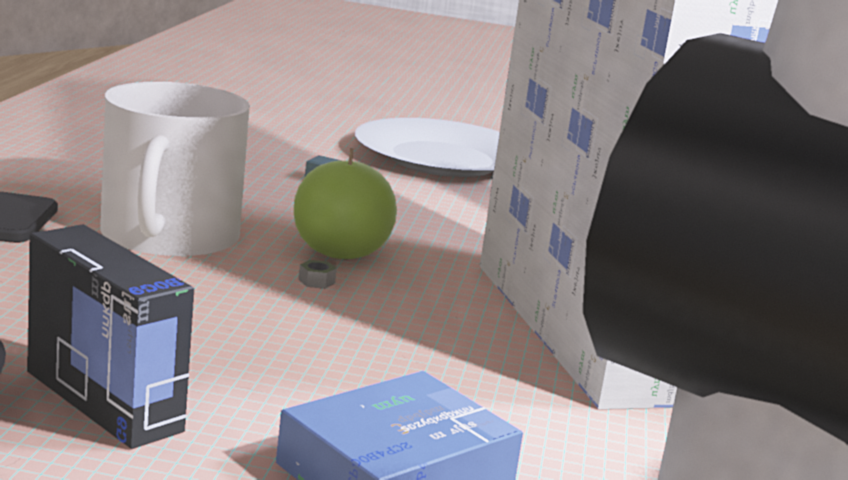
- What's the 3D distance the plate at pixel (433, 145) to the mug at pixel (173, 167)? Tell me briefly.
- Best guess: 14.0 in.
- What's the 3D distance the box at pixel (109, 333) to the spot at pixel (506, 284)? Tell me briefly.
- Best guess: 11.4 in.
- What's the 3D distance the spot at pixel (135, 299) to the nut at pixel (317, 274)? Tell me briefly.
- Best guess: 8.9 in.
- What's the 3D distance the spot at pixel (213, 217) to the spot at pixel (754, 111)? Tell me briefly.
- Best guess: 19.7 in.
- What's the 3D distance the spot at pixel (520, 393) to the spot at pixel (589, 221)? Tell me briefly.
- Best guess: 3.8 in.
